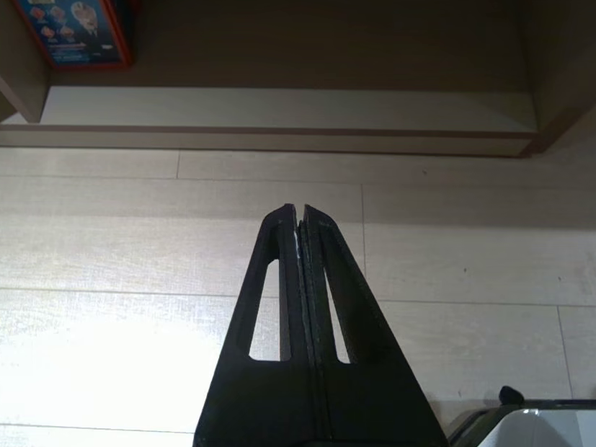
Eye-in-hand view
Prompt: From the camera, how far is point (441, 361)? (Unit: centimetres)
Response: Approx. 69.4 cm.

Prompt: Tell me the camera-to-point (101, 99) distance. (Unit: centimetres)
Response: Approx. 73.6 cm.

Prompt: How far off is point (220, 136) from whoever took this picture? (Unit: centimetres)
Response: Approx. 75.3 cm.

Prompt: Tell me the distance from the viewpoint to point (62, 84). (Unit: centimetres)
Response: Approx. 74.1 cm.

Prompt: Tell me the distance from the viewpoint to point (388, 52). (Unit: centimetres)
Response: Approx. 79.0 cm.

